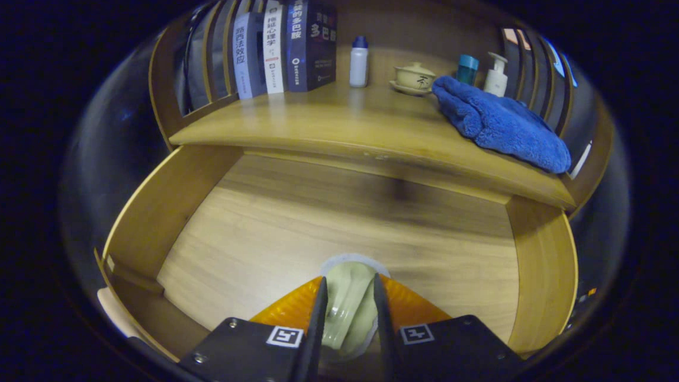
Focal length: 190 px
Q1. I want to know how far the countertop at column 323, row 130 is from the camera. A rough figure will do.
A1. Roughly 0.16 m.

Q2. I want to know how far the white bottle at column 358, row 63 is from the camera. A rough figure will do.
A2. Roughly 0.28 m.

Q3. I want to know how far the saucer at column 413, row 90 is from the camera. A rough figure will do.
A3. Roughly 0.28 m.

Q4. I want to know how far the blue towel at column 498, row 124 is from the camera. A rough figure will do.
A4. Roughly 0.12 m.

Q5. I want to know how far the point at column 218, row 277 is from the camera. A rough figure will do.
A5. Roughly 0.17 m.

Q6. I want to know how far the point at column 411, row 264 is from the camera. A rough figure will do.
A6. Roughly 0.18 m.

